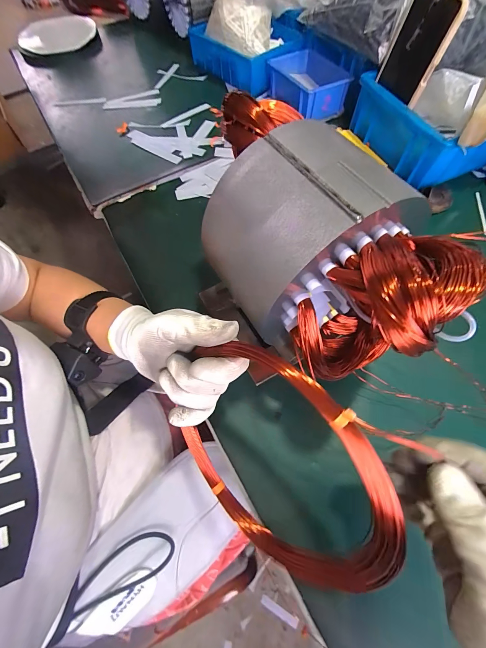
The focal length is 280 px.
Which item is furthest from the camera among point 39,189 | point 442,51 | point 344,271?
point 39,189

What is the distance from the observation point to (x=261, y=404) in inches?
12.29

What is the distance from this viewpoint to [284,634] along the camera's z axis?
2.593ft

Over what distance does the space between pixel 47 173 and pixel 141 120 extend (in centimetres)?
144.8

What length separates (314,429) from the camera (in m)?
0.293

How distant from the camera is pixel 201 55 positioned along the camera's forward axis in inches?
23.76

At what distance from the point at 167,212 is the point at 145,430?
32.0 cm

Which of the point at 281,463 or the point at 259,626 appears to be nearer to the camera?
the point at 281,463

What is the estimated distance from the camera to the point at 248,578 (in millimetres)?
510

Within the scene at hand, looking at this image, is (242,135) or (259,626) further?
(259,626)

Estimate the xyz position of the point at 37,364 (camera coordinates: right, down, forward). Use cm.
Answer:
(-19.4, 3.8, 26.5)

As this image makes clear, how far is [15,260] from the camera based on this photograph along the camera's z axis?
315 mm

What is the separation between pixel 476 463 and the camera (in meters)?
0.164

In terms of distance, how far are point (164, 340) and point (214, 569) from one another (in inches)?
14.03

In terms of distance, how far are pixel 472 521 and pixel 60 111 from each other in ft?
2.783

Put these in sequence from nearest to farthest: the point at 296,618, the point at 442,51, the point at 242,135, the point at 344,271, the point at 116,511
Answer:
1. the point at 344,271
2. the point at 242,135
3. the point at 116,511
4. the point at 442,51
5. the point at 296,618

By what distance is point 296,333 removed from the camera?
23.4 centimetres

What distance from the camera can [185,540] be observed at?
33.8 cm

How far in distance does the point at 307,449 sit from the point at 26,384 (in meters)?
0.267

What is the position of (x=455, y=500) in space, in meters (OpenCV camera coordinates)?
(0.119, 0.099, 0.158)

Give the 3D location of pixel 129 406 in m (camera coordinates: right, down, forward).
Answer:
(-0.148, 0.107, 0.365)

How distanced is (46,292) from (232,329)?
280 millimetres

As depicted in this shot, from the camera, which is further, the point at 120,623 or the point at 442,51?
the point at 442,51
